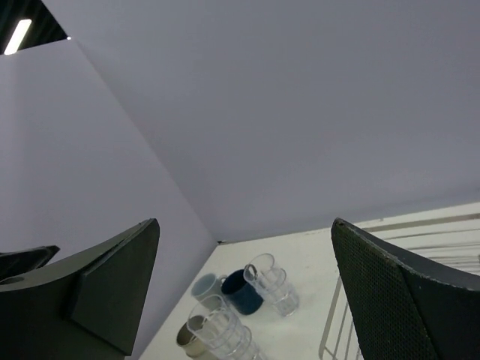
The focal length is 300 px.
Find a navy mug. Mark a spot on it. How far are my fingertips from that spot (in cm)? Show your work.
Where the fingertips would meet: at (243, 220), depth ≈ 14.9 cm
Navy mug: at (249, 304), depth ≈ 75.5 cm
Forward = object depth - fingertip depth = 75.5 - 14.9 = 60.6 cm
Right of the fingertips ≈ 1.0 cm
Down from the fingertips ≈ 28.8 cm
Distance = √(forward² + right² + down²) = √(60.6² + 1.0² + 28.8²) = 67.1 cm
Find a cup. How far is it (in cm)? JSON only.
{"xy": [207, 286], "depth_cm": 83.7}
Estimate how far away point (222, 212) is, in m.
1.136
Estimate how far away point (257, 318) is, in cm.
74.1
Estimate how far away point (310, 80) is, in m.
0.722
